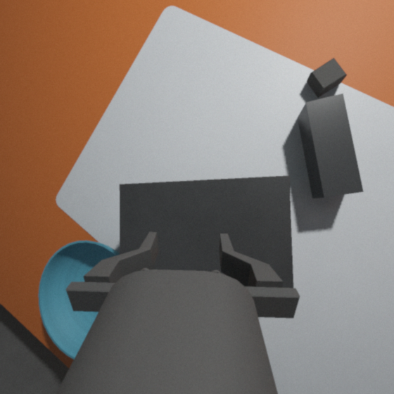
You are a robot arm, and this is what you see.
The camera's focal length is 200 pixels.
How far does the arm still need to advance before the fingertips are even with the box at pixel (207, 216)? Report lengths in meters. Approx. 0.06 meters.
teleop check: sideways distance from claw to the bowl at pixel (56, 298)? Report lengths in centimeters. Maybe 23 centimeters left.
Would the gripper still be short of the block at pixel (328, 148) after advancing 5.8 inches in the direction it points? no
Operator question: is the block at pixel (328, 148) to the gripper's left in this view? no
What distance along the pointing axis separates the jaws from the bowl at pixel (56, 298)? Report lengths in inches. Roughly 4 inches.
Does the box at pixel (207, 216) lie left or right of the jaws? For the box at pixel (207, 216), it's right.
